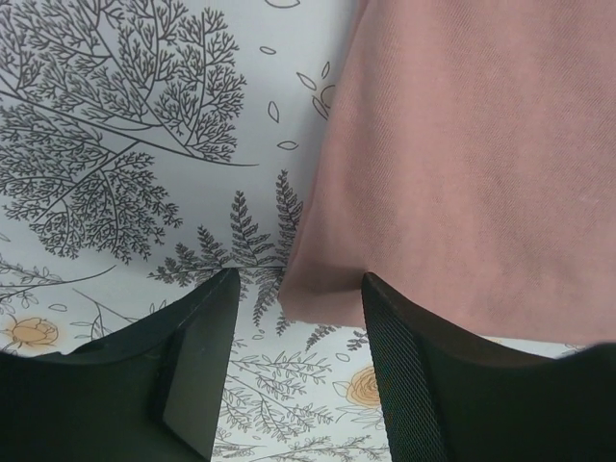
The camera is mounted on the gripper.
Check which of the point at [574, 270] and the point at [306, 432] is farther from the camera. The point at [306, 432] is further away.
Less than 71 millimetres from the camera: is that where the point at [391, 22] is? No.
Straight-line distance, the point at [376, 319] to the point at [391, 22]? Somewhere around 89 millimetres.
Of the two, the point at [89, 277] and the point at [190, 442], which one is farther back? Looks like the point at [89, 277].
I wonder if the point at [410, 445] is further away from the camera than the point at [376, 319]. No.
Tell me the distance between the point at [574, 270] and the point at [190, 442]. Around 167 millimetres.
